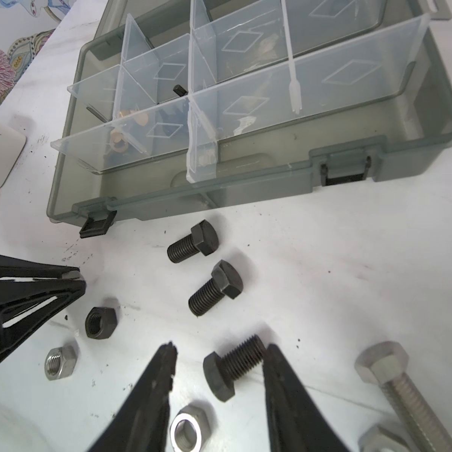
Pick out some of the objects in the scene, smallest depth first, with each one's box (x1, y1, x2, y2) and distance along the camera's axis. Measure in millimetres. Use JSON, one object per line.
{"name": "black hex bolt", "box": [203, 335, 265, 402], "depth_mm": 157}
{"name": "black hex bolt", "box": [188, 260, 243, 316], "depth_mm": 172}
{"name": "black hex bolt", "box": [167, 220, 219, 263], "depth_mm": 188}
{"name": "black hex nut", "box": [85, 307, 118, 339], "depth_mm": 227}

